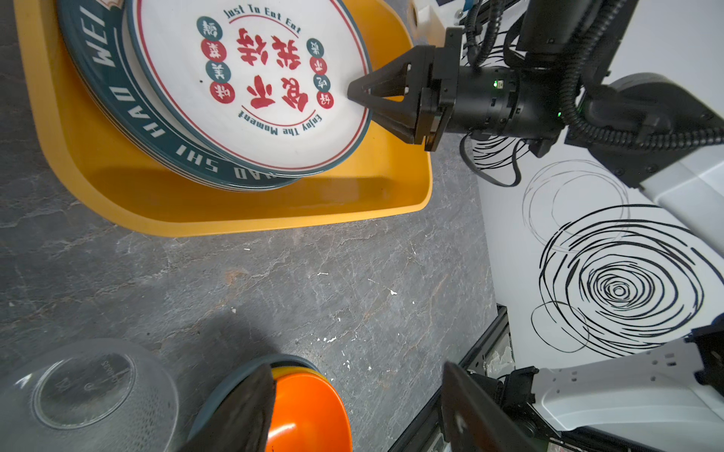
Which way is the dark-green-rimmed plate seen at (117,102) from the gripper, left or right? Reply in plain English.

To line up with the dark-green-rimmed plate seen at (117,102), the gripper must shift left.

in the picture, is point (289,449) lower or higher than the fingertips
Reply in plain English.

Point (289,449) is lower in the picture.

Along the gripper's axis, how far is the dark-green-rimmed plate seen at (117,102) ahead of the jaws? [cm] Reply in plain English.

The approach depth from the fingertips to the dark-green-rimmed plate seen at (117,102) is about 11.7 cm.

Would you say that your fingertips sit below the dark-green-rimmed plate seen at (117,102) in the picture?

Yes.

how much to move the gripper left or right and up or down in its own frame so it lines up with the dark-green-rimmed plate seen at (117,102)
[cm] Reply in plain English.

The in-plane displacement from the gripper axis to the dark-green-rimmed plate seen at (117,102) amounts to 15.0 cm left and 8.4 cm up.

